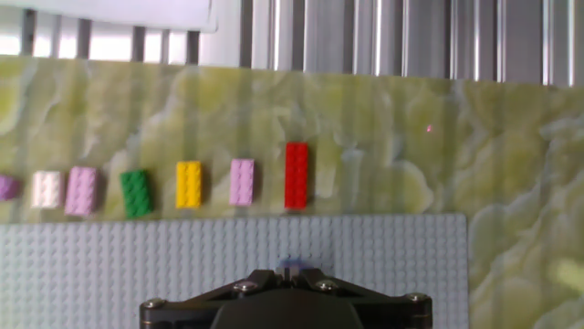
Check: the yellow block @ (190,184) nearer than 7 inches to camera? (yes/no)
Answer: No
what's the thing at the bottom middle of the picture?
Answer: a black robot gripper
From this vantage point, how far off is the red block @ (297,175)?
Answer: About 11.7 inches
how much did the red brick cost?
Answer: can't tell from a photo
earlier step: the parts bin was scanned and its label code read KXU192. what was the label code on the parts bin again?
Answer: the parts bin's label code was KXU192.
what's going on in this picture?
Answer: a row of colourful toy bricks sits on a greenish marbled surface next to a grey studded plate, with a dark gripper at the bottom edge.
